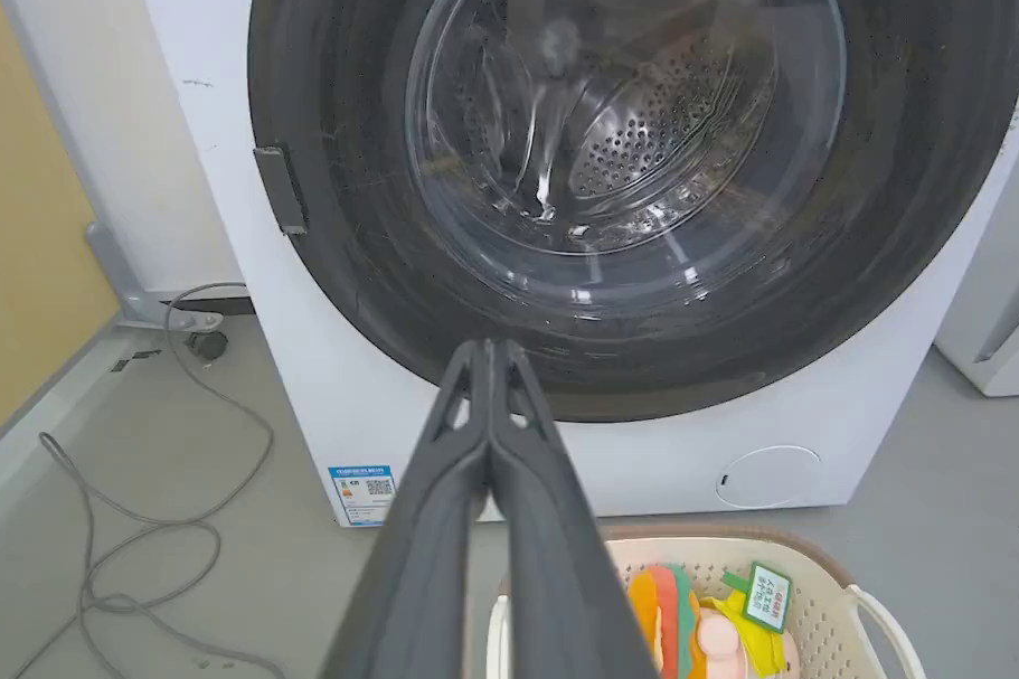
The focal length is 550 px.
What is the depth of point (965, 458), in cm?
69.8
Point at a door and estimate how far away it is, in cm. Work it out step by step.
Location: (328, 104)
Endpoints: (263, 178), (983, 178)
Size in the image = 983 - 263 = 720 px
True size: about 47.9 cm
Depth = focal length * true size / size in the image = 550 * 47.9 / 720 = 36.6 cm
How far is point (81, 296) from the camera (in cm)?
92.3
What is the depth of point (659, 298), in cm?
47.0
